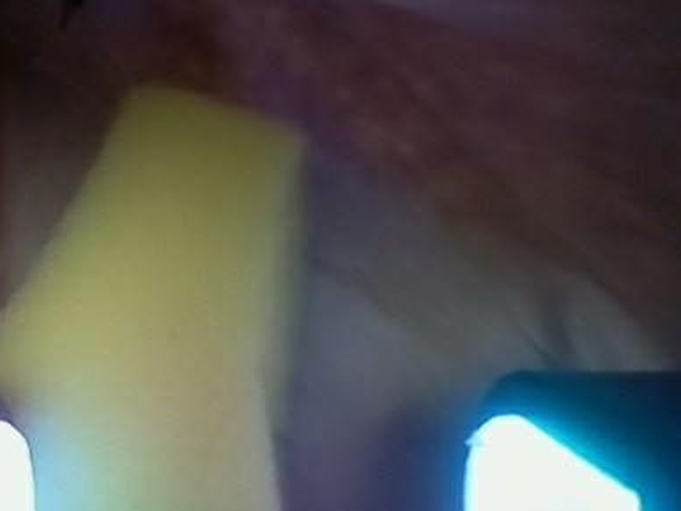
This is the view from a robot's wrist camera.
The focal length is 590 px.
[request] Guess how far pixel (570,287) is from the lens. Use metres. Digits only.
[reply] 0.101
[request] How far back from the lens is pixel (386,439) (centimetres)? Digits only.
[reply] 9.8
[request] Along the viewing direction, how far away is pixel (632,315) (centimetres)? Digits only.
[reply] 10.0
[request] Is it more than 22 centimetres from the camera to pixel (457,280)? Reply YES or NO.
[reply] NO
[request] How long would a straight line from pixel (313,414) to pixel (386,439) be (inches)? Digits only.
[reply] 0.5
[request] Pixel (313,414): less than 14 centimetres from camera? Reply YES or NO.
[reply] YES
